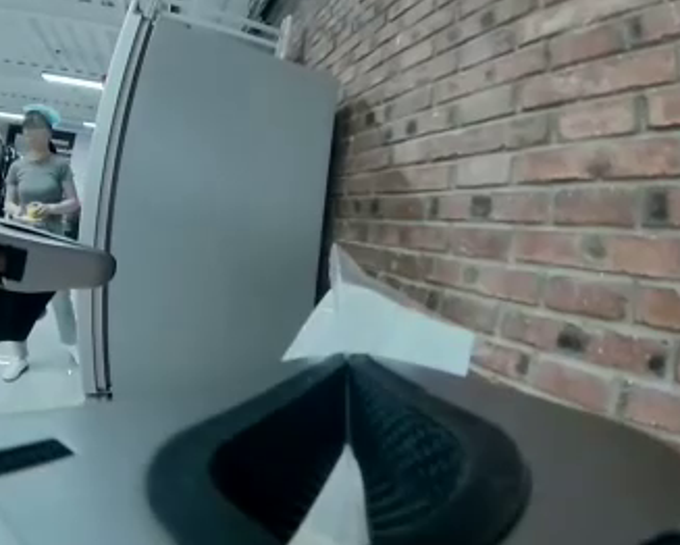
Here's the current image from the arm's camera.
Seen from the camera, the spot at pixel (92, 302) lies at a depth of 22.2 inches.
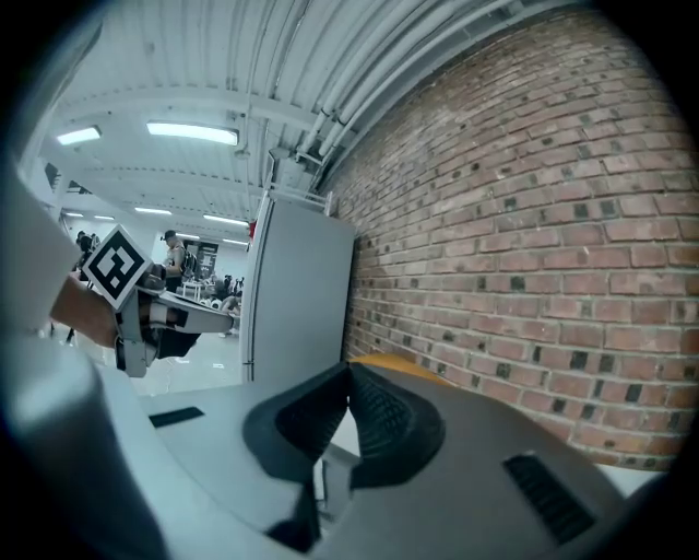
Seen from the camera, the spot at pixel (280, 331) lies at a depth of 30.2 inches.
